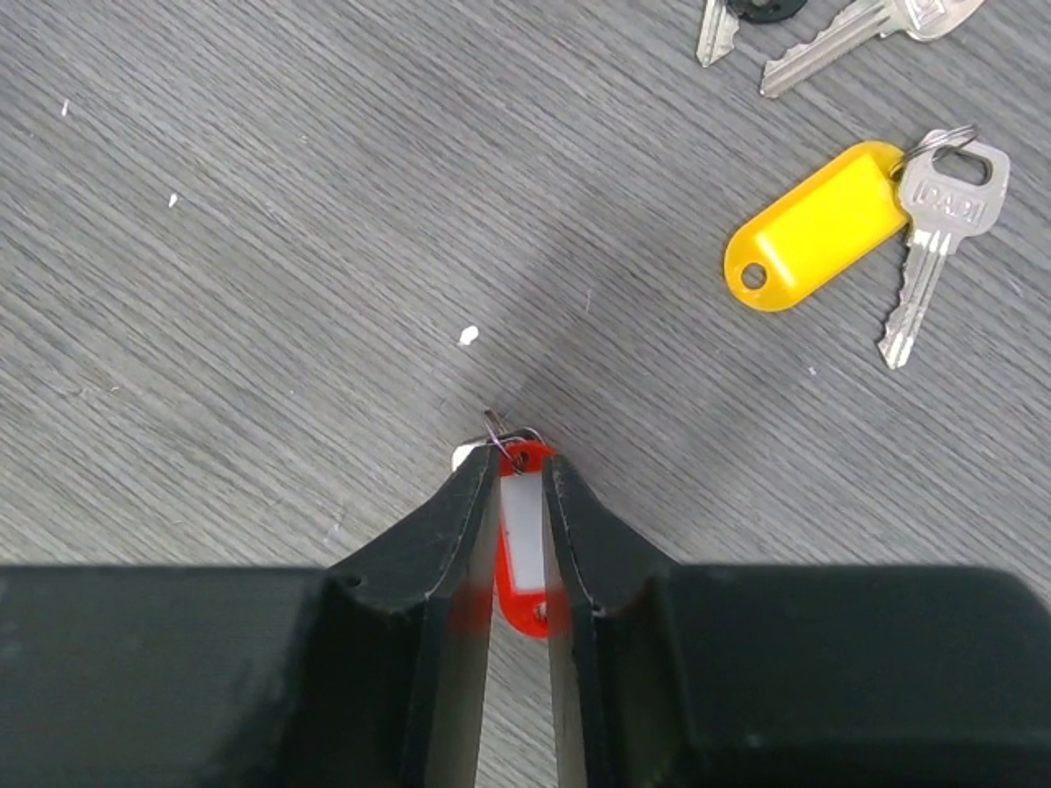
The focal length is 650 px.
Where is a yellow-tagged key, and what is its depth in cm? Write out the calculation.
Pixel: (844, 209)
Endpoints: (732, 292), (890, 177)
Size in pixels = √((890 − 732)² + (292 − 177)²) = 195 px
Physical size ≈ 4.3 cm
Distance = focal length × physical size / size in pixels = 650 × 4.3 / 195 = 14.3 cm
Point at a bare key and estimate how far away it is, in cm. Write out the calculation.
Pixel: (950, 209)
Endpoints: (899, 367), (965, 147)
Size in pixels = √((965 − 899)² + (367 − 147)²) = 230 px
Physical size ≈ 5.1 cm
Distance = focal length × physical size / size in pixels = 650 × 5.1 / 230 = 14.4 cm
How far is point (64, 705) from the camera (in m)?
0.030
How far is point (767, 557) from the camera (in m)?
0.155
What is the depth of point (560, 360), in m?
0.153
